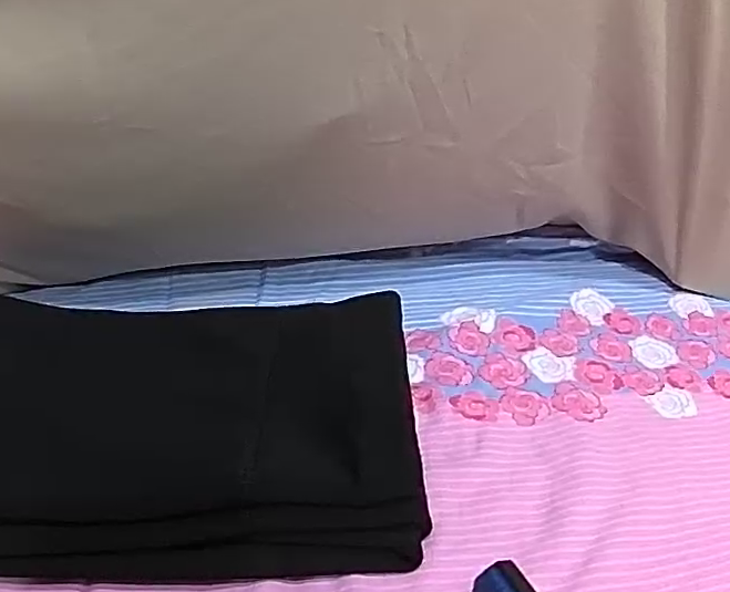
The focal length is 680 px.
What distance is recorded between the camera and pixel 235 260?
20.52 inches

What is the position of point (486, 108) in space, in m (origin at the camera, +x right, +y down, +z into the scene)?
(0.085, -0.126, 0.449)

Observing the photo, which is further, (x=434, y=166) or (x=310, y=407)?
(x=434, y=166)

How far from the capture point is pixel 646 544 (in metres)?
0.32

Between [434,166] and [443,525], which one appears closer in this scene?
[443,525]

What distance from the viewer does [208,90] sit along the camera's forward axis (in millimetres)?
399

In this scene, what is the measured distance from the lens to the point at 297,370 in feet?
1.23

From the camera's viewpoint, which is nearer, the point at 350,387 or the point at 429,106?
the point at 350,387

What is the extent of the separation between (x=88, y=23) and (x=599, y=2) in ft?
1.05

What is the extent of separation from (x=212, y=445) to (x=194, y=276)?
0.788ft

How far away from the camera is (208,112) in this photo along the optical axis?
41.0 centimetres

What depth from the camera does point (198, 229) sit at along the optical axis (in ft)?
1.58

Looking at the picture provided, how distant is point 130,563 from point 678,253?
46.5cm

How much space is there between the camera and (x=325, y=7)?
38.2cm

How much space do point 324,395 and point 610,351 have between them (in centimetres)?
23.6

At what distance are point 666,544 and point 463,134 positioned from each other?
0.28 meters

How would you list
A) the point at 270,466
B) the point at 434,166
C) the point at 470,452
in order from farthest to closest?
the point at 434,166 > the point at 470,452 > the point at 270,466

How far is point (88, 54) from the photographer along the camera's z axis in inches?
14.50

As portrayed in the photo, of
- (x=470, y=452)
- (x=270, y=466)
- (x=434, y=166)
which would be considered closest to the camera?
(x=270, y=466)

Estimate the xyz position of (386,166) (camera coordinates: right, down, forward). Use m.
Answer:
(0.016, -0.088, 0.464)

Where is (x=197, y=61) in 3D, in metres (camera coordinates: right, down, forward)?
(-0.093, -0.142, 0.386)

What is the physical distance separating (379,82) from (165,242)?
19.4 centimetres

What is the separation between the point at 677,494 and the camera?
0.35 meters
